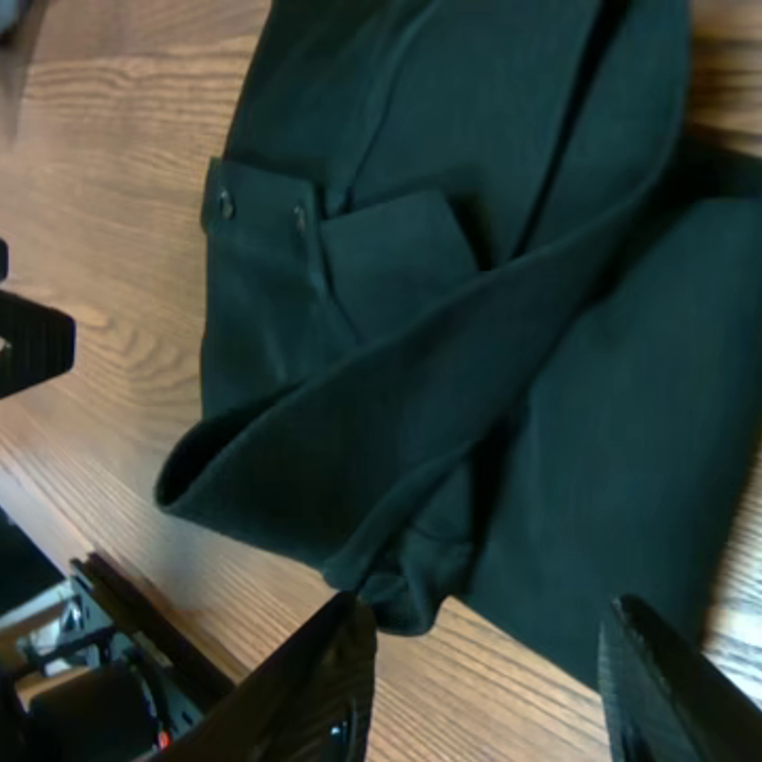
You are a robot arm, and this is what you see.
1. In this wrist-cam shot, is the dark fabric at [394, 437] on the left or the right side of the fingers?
Left
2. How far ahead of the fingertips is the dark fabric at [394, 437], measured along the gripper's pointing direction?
About 87 mm
